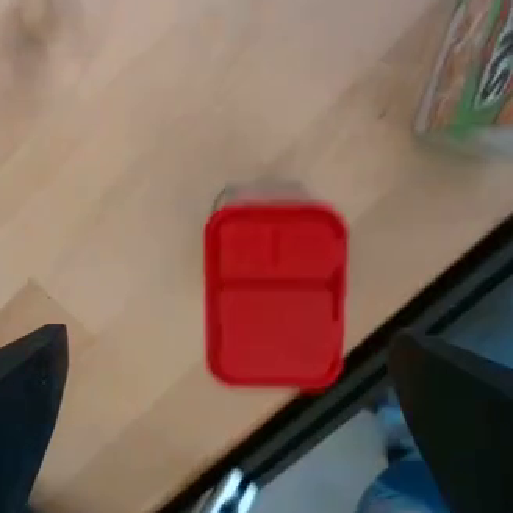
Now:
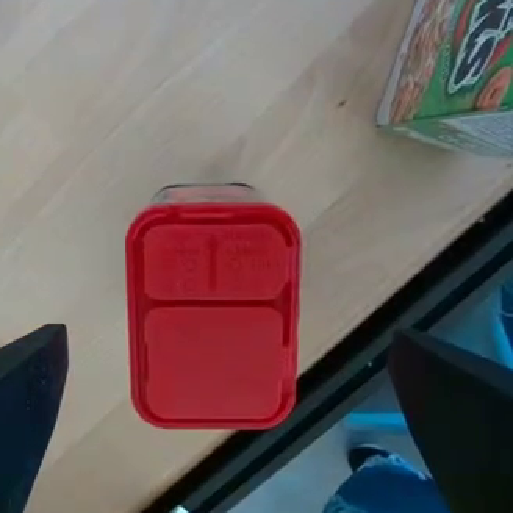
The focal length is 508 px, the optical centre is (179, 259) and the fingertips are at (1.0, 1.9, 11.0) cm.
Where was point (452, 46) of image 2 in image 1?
[479, 68]
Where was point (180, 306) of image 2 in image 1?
[249, 285]
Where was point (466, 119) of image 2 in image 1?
[489, 132]
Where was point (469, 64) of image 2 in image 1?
[493, 85]
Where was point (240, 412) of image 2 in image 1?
[297, 373]
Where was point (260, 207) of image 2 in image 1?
[315, 207]
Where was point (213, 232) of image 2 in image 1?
[276, 226]
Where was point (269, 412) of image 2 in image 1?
[323, 373]
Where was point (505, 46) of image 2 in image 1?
out of view
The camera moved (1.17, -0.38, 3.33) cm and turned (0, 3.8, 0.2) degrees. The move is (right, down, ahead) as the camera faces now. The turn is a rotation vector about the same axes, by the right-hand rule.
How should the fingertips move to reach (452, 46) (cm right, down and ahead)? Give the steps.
Same point in image 1: (479, 68)
Lens distortion: small
Without the rotation = (479, 68) rotated by (0, -3.8, -0.2) degrees = (435, 74)
Parallax in y = 74 − 46 = 28 px
Pixels from centre = 74 − 259 = -185 px
Depth = (focal length × move down − pixels from centre × move ahead) ÷ parallax = (508 × (-0.38) − (-185) × 3.33) ÷ 28 = (-193.04 − (-616.05)) ÷ 28 = 423.01 ÷ 28 = 15.1 cm
Right of the camera = (x − centre x) × depth ÷ focal length = (452 − 179) × 15.1 ÷ 508 = 8.1 cm
Down from the camera = (y − centre y) × depth ÷ focal length = (46 − 259) × 15.1 ÷ 508 = -6.3 cm
Offset = (right, down, depth) − fingertips = (8.1, -6.3, 15.1) − (1.0, 1.9, 11.0) = (7.1, -8.2, 4.1) cm
Would closing now pinch that exact spot? no
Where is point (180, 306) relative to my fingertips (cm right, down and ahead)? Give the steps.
Same point in image 1: (249, 285)
Lens distortion: small
Without the rotation = (249, 285) rotated by (0, -3.8, -0.2) degrees = (215, 285)
Parallax in x = 215 − 180 = 35 px
Pixels from centre = 215 − 179 = 36 px
Depth = (focal length × move right − pixels from centre × move ahead) ÷ parallax = (508 × 1.17 − 36 × 3.33) ÷ 35 = (594.36 − 119.88) ÷ 35 = 474.48 ÷ 35 = 13.6 cm
Right of the camera = (x − centre x) × depth ÷ focal length = (180 − 179) × 13.6 ÷ 508 = 0.0 cm
Down from the camera = (y − centre y) × depth ÷ focal length = (306 − 259) × 13.6 ÷ 508 = 1.3 cm
Offset = (right, down, depth) − fingertips = (0.0, 1.3, 13.6) − (1.0, 1.9, 11.0) = (-1.0, -0.6, 2.6) cm
Would closing now pinch that exact spot? no
